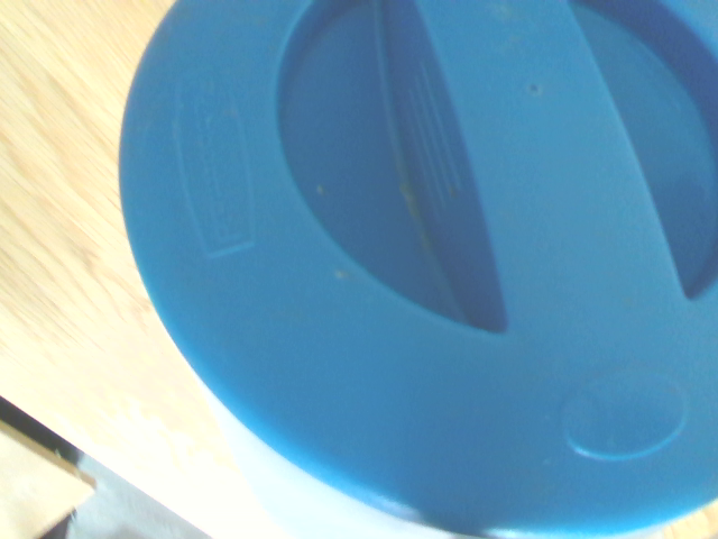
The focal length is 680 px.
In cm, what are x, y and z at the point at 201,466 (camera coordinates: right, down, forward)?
(-10.5, 13.4, 45.2)

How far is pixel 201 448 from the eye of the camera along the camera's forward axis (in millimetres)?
442

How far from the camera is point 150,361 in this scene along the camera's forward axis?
39.8 cm

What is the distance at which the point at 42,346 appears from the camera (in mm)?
382

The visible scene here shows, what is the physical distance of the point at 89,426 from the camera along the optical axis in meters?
0.422

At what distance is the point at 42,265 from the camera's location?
355mm

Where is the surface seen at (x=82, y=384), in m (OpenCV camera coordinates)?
(-0.163, 0.071, 0.401)

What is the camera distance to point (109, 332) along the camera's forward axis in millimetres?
383

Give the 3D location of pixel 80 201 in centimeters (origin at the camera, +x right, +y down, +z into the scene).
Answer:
(-13.9, -3.0, 33.9)

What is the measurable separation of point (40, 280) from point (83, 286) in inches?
0.82

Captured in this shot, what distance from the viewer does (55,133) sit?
0.320 metres

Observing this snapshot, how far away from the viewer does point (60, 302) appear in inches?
14.49

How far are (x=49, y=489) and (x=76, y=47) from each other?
0.909 meters

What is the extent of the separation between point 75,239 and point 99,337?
6.4 cm

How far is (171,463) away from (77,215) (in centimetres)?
18.8

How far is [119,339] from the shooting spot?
38.6 cm

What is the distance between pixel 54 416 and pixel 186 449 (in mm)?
82
